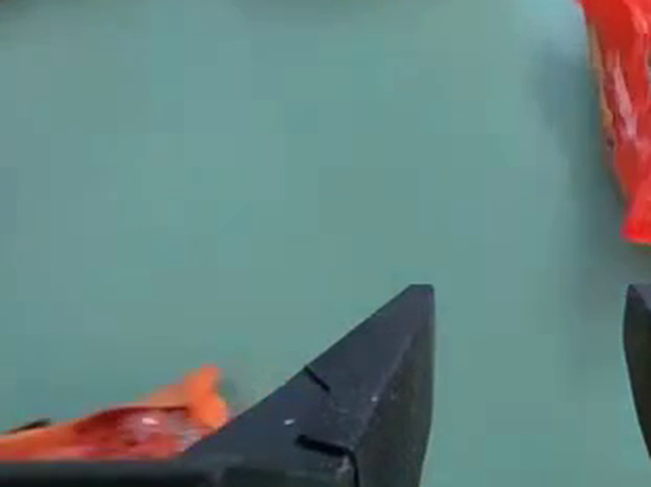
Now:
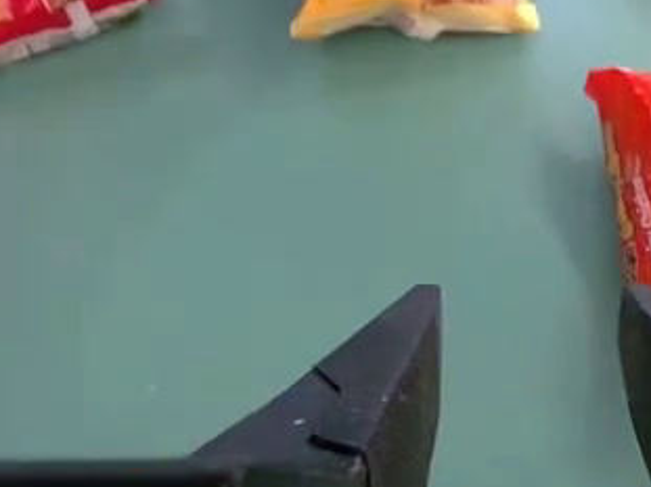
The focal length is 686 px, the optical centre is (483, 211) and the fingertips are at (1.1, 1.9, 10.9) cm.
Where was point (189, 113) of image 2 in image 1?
[206, 25]
